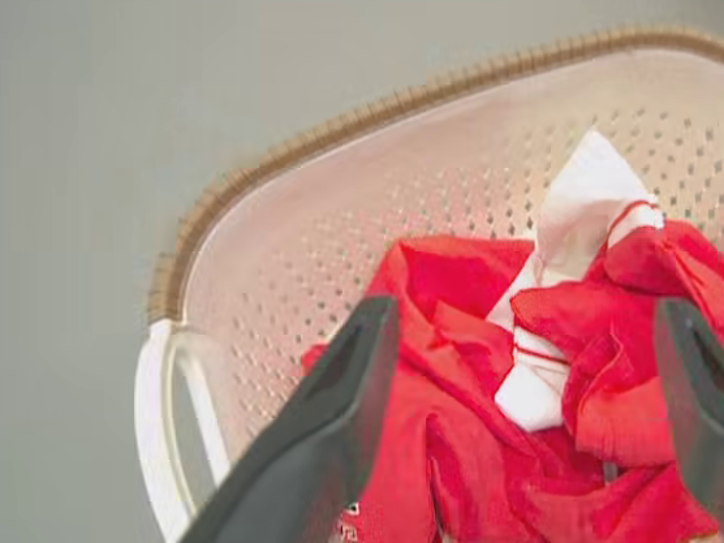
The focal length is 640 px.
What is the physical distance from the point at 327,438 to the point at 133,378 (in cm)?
37.4

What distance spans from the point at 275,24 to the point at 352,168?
0.837 ft

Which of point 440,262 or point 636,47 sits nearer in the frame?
point 636,47

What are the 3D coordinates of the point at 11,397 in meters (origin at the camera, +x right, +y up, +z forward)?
(-0.211, -0.078, 0.439)

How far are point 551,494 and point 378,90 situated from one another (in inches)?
12.29

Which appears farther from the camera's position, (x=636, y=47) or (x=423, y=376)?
(x=423, y=376)

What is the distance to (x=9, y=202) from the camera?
49.1cm

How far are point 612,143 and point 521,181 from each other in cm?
5.4

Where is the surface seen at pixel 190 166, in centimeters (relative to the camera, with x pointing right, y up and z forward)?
(-11.5, 7.3, 47.7)

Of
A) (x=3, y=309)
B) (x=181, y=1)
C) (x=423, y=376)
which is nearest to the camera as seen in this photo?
(x=423, y=376)

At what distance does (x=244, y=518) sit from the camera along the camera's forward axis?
0.232 feet

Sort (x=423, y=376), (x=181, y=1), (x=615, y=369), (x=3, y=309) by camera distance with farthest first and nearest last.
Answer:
1. (x=181, y=1)
2. (x=3, y=309)
3. (x=423, y=376)
4. (x=615, y=369)

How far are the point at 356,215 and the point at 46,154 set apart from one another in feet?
0.91

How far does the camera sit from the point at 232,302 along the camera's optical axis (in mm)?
308

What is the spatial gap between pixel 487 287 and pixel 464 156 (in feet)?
0.28

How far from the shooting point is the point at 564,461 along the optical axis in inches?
12.36

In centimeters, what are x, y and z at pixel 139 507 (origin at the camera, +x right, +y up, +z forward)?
(-12.5, -13.7, 39.9)

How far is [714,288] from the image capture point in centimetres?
26.4

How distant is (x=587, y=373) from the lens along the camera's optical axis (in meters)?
0.31

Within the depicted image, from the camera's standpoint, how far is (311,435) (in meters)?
0.08

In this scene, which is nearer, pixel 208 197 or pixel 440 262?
pixel 208 197

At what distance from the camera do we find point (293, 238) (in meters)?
0.33

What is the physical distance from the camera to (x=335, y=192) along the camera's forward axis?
316 mm
